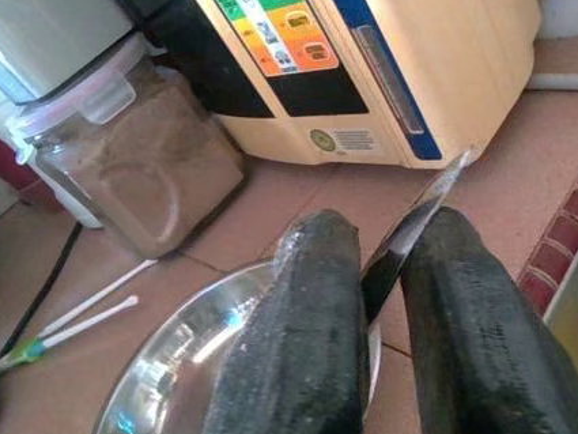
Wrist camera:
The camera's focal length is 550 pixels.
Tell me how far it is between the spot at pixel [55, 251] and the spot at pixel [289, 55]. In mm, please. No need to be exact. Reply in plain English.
I get 388mm.
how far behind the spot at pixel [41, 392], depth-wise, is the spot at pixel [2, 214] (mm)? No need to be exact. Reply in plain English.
351mm farther.
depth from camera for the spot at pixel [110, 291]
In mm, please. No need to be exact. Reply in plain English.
Depth: 468mm.
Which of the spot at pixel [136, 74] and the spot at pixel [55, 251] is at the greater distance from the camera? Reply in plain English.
The spot at pixel [55, 251].
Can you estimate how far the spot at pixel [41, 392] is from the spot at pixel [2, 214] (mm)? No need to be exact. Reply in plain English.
429mm
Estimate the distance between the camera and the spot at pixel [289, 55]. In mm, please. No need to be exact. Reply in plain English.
The camera is 314mm from the spot at pixel [289, 55].
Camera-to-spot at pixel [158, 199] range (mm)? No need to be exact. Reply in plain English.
Looks like 419mm.
